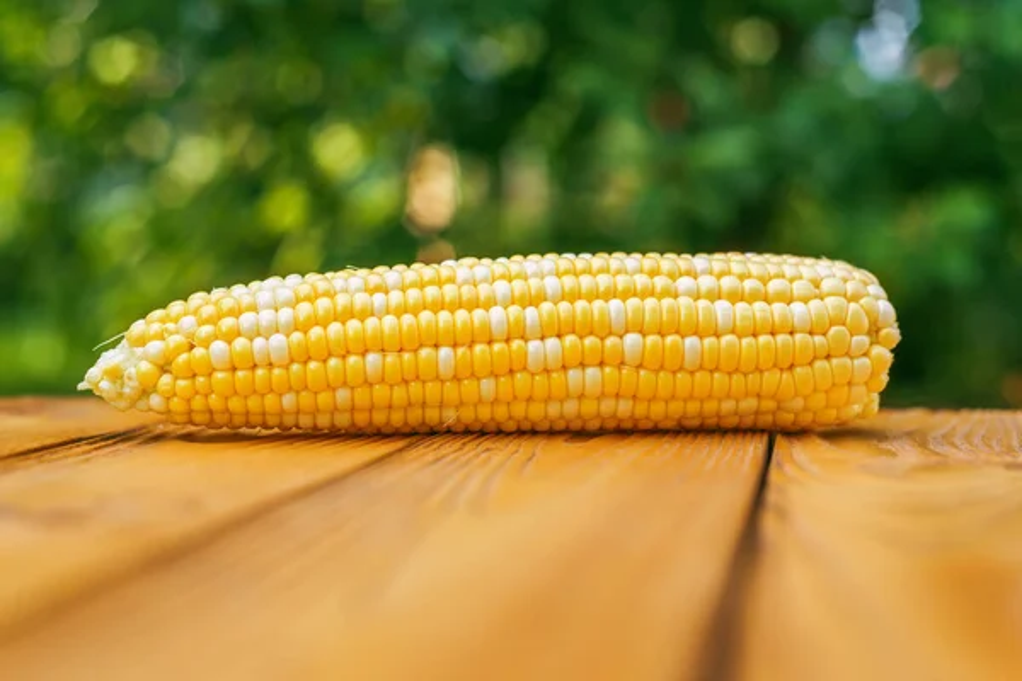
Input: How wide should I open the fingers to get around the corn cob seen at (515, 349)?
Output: 1.5 inches
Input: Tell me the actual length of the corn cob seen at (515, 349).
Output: 7.5 inches
